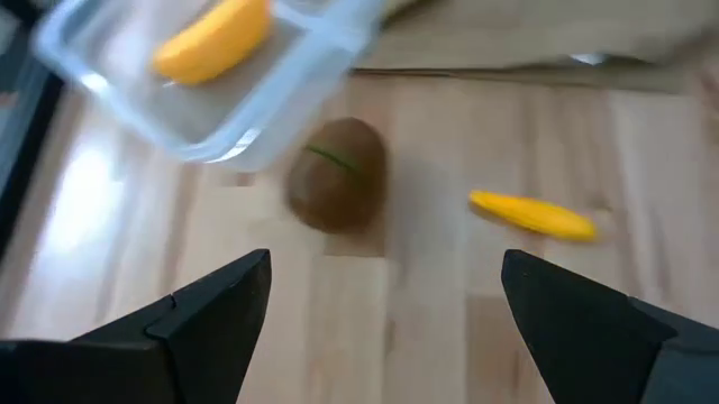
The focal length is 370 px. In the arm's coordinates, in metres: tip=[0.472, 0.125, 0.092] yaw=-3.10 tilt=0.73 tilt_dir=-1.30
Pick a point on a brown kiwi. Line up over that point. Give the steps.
Brown kiwi: pixel (336, 174)
Going straight down, the gripper lands at: (416, 301)
Error right in the image ≈ -0.035 m
Error up in the image ≈ 0.060 m
Image right, in the arm's axes = (cos(yaw), sin(yaw)) = (cos(-3.10), sin(-3.10)) = (-0.999, -0.042)
Image up, in the arm's axes = (-sin(yaw), cos(yaw)) = (0.042, -0.999)
Move = error right × image right + error up × image up = -0.035 × (-0.999, -0.042) + 0.060 × (0.042, -0.999) = (0.037, -0.058) m
Goal = tip + move = (0.472, 0.125) + (0.037, -0.058) = (0.509, 0.067) m
Length of the move = √(0.037² + (-0.058)²) = 0.069 m
Already lined up (within 0.02 m)? 0.069 ≥ 0.02, so no
